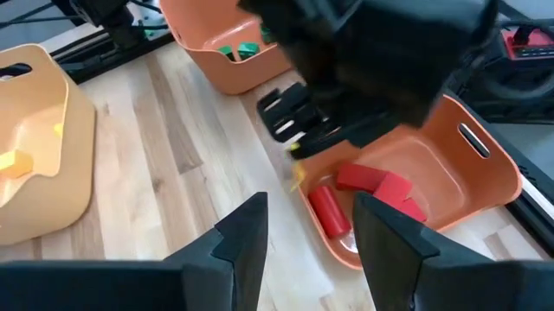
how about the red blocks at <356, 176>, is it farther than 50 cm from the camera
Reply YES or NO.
NO
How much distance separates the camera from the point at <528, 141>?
About 120.6 cm
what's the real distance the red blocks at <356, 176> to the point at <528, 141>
About 131.0 cm
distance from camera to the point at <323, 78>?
About 23.0 cm
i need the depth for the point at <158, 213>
About 39.9 cm
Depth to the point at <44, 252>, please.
About 39.9 cm
